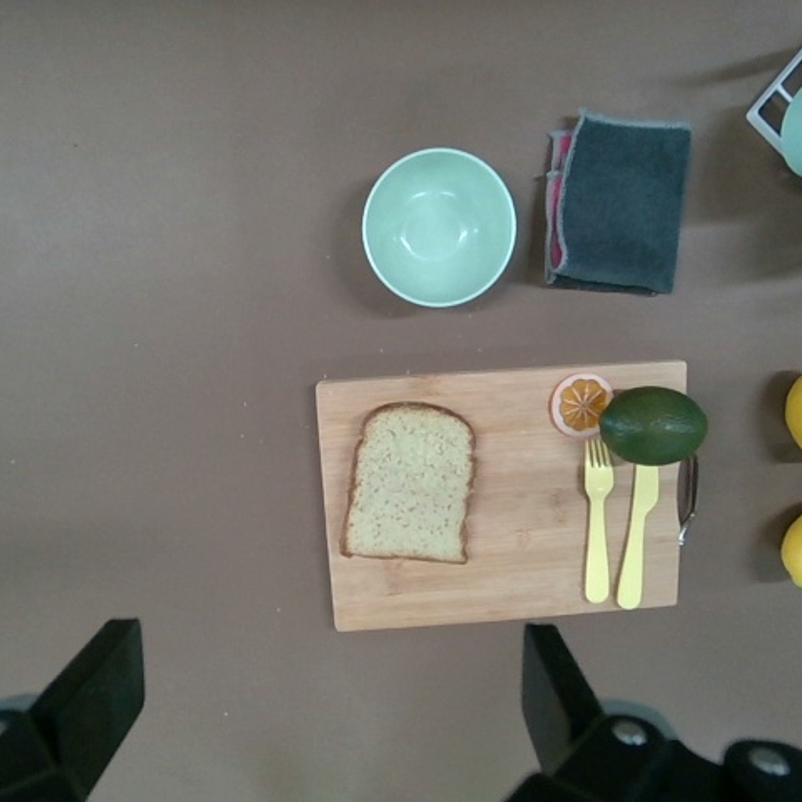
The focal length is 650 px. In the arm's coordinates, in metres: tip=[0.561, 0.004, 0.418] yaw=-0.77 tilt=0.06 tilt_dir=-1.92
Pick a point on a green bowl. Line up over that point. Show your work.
Green bowl: pixel (438, 216)
Going straight down, the gripper lands at: (353, 394)
Error right in the picture ≈ 0.073 m
Error up in the picture ≈ 0.149 m
Picture right, in the arm's axes = (cos(yaw), sin(yaw)) = (cos(-0.77), sin(-0.77)) = (0.718, -0.696)
Picture up, in the arm's axes = (-sin(yaw), cos(yaw)) = (0.696, 0.718)
Move = error right × picture right + error up × picture up = 0.073 × (0.718, -0.696) + 0.149 × (0.696, 0.718) = (0.156, 0.056) m
Goal = tip + move = (0.561, 0.004) + (0.156, 0.056) = (0.717, 0.060) m
Length of the move = √(0.156² + 0.056²) = 0.166 m
Lined up before the move (within 0.02 m)? 0.166 ≥ 0.02, so no
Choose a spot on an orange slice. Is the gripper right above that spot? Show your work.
Orange slice: pixel (583, 393)
Going straight down, the gripper lands at: (353, 394)
Error right in the picture ≈ 0.202 m
Error up in the picture ≈ -0.002 m
Picture right, in the arm's axes = (cos(yaw), sin(yaw)) = (cos(-0.77), sin(-0.77)) = (0.718, -0.696)
Picture up, in the arm's axes = (-sin(yaw), cos(yaw)) = (0.696, 0.718)
Move = error right × picture right + error up × picture up = 0.202 × (0.718, -0.696) + (-0.002) × (0.696, 0.718) = (0.144, -0.142) m
Goal = tip + move = (0.561, 0.004) + (0.144, -0.142) = (0.705, -0.138) m
Length of the move = √(0.144² + (-0.142)²) = 0.202 m
Lined up (within 0.02 m)? 0.202 ≥ 0.02, so no
